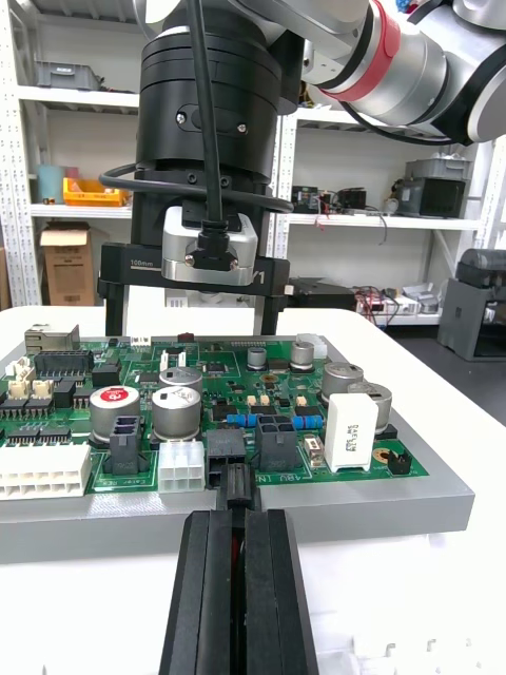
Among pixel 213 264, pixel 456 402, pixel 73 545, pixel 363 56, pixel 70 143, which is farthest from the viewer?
pixel 70 143

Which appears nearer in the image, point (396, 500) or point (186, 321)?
point (396, 500)

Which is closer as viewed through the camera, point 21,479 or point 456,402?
point 21,479

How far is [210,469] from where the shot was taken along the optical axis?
14.1 centimetres

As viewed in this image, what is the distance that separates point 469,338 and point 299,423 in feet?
8.135

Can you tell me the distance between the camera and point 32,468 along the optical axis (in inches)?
5.00

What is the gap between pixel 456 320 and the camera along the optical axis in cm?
243.0

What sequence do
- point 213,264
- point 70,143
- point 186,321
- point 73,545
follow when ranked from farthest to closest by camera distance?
1. point 70,143
2. point 186,321
3. point 213,264
4. point 73,545

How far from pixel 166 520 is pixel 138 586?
0.029 meters

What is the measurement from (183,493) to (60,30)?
9.333 feet

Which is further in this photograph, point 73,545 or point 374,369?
point 374,369

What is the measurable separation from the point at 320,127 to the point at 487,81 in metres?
2.405

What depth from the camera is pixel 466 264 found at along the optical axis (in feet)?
8.114

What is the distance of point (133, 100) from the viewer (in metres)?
2.054

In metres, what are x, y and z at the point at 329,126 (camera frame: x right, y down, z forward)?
(0.482, -1.270, 2.483)

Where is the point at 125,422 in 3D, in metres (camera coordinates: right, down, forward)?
(-0.045, 0.032, 0.152)

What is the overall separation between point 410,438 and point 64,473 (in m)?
0.129

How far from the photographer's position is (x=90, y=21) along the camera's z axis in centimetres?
220.2

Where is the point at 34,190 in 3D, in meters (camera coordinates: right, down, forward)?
(-1.177, -0.798, 2.244)

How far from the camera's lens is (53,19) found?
217.6 cm

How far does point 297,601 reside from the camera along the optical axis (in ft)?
0.265

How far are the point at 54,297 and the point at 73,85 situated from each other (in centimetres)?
108.4

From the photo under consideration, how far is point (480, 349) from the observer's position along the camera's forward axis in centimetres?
235.8
